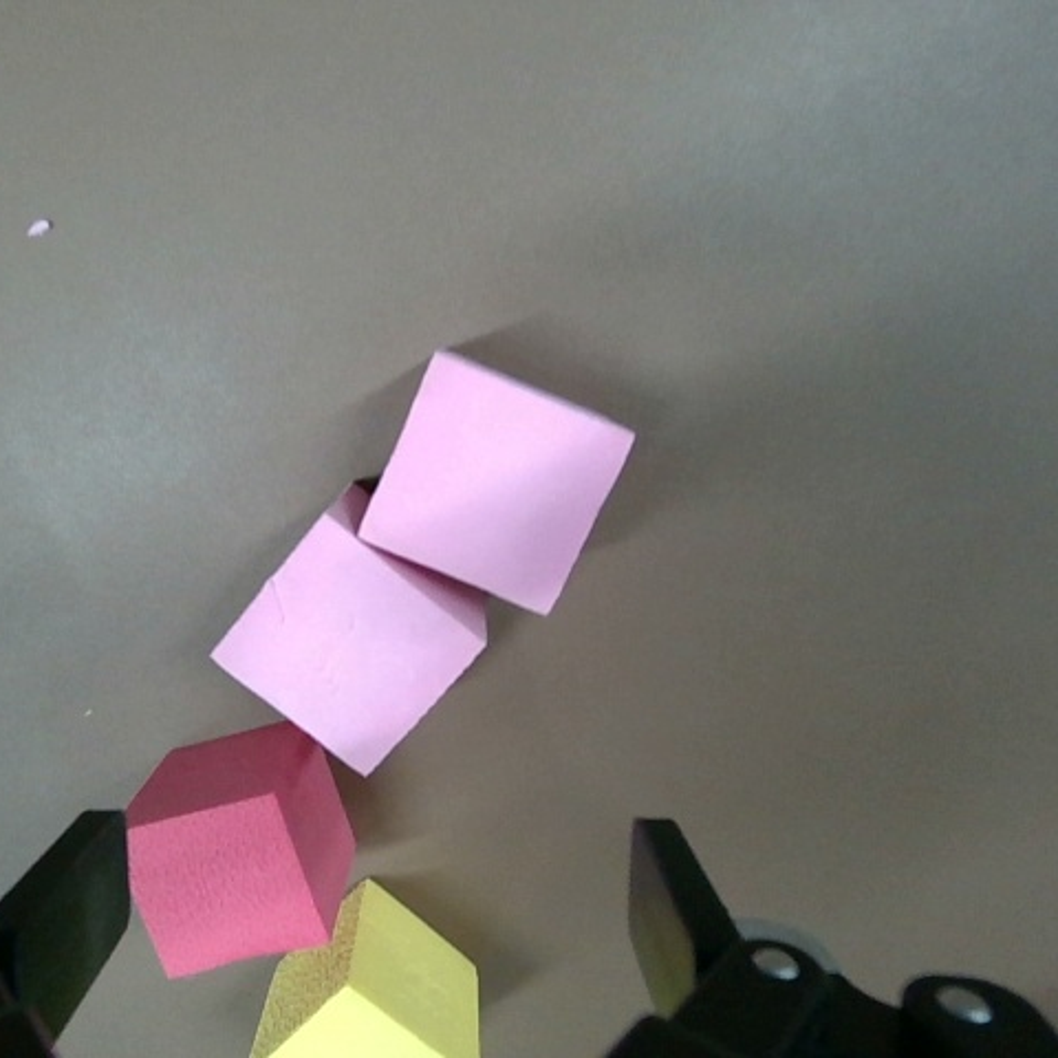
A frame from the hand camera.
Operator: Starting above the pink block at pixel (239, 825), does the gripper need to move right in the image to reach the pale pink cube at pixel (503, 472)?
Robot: yes
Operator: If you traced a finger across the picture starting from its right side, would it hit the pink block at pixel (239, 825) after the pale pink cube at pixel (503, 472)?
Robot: yes
